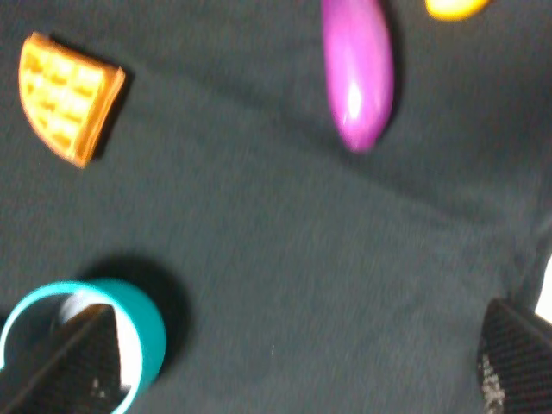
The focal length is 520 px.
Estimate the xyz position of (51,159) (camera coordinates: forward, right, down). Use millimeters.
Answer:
(451, -191, -38)

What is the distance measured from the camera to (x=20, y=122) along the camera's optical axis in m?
0.458

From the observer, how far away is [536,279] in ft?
1.281

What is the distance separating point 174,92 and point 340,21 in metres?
0.148

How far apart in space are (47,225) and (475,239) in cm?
34.6

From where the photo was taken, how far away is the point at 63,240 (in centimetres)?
44.1

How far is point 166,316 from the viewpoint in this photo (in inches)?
16.65

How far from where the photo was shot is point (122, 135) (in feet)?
1.455

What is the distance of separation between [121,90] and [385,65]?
0.718 feet

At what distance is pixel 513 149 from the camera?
0.400 metres

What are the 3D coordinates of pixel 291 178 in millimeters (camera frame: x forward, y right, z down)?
(421, 13, -20)

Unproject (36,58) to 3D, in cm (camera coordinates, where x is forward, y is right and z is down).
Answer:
(42.7, -19.2, -11.7)

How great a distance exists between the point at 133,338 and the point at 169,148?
0.505 feet

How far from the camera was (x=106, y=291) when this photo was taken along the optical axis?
0.394 m

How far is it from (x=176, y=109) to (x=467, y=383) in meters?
0.310

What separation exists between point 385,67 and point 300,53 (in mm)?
75

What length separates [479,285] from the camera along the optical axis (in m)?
0.393

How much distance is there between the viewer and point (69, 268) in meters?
0.438
